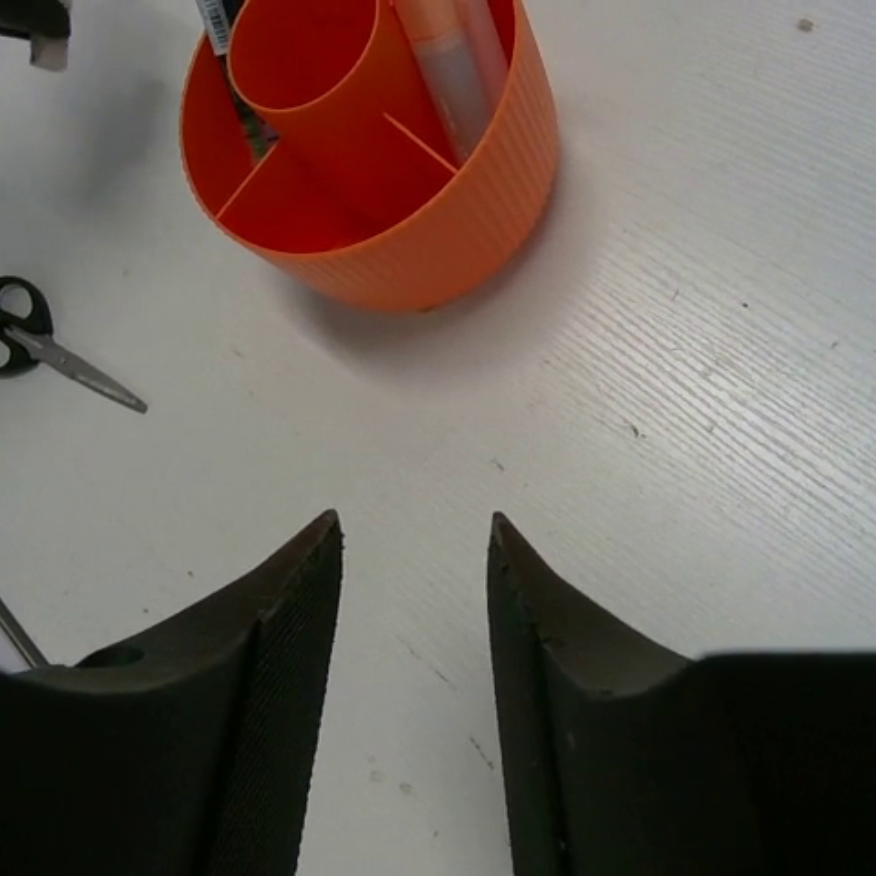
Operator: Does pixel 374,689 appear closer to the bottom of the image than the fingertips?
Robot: yes
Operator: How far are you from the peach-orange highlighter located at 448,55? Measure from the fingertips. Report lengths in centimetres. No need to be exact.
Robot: approx. 19 centimetres
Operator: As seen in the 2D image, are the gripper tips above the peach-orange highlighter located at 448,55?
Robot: no
